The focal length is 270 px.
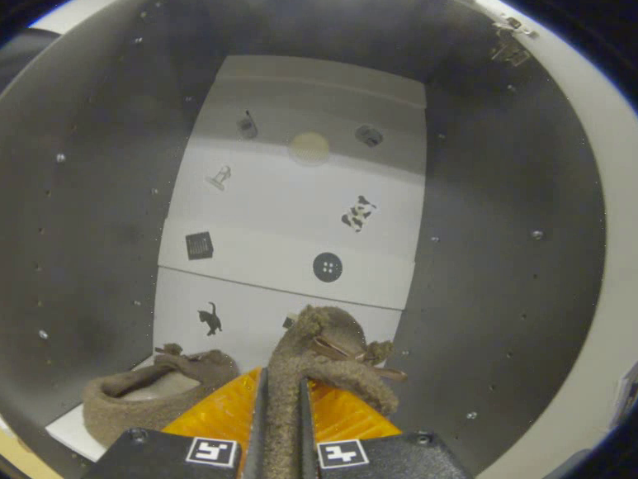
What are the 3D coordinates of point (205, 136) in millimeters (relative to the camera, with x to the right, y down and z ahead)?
(-159, -179, 339)

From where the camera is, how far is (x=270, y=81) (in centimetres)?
35.7

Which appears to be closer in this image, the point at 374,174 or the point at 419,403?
the point at 419,403

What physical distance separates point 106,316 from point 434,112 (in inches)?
21.08

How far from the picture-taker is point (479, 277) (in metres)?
0.196

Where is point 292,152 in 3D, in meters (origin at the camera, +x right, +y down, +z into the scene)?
(-0.033, -0.138, 0.346)

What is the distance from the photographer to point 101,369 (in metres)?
0.182

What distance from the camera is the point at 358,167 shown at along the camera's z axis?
351mm

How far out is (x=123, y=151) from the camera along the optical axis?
0.204m

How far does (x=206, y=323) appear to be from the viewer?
311 mm

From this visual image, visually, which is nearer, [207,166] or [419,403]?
[419,403]

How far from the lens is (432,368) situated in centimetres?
21.7

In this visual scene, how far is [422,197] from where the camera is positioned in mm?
354

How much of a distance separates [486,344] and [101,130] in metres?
0.385

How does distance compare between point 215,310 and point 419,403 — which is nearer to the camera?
point 419,403

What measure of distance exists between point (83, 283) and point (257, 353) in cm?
23.6

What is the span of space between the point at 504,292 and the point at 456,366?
0.279 feet

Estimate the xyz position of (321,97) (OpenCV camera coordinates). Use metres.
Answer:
(0.013, -0.258, 0.361)

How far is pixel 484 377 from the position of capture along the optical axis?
0.141m

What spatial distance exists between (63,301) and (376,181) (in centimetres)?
39.3

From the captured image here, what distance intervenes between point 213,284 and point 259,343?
0.352ft
